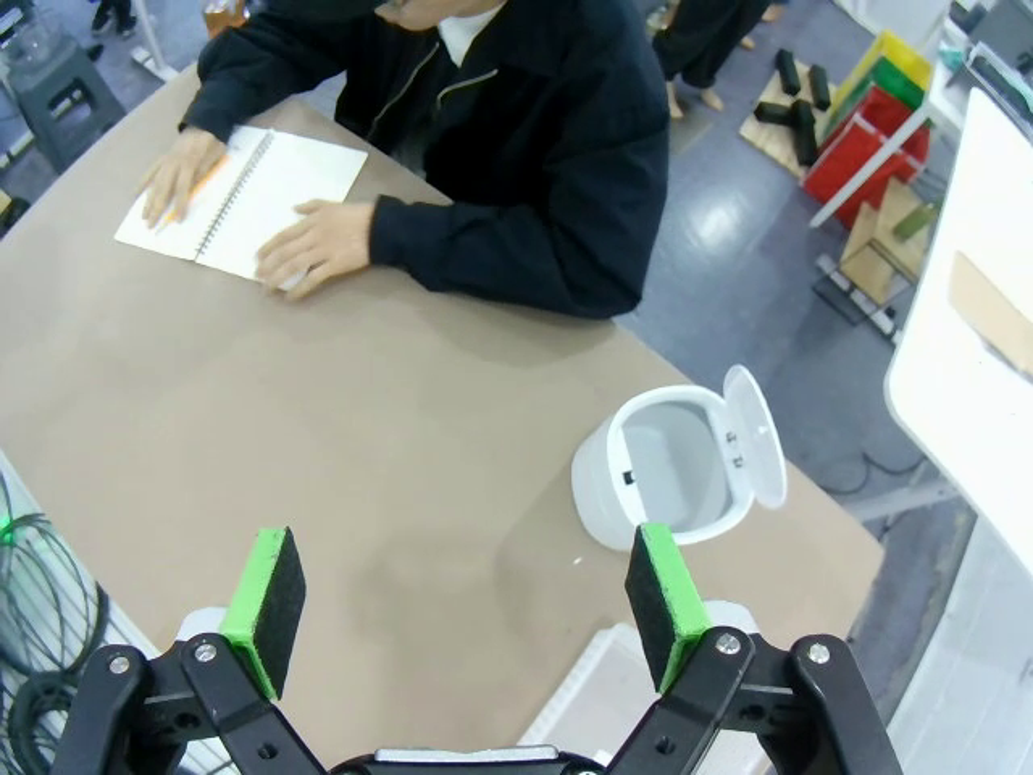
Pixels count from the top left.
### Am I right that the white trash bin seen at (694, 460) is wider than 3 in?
yes

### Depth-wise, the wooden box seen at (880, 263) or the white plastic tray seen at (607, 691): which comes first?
the white plastic tray

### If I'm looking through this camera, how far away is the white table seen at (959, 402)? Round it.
about 28 in

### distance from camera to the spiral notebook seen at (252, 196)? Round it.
about 25 in

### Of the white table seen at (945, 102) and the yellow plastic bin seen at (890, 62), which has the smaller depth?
the white table

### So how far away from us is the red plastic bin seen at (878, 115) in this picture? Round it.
about 67 in

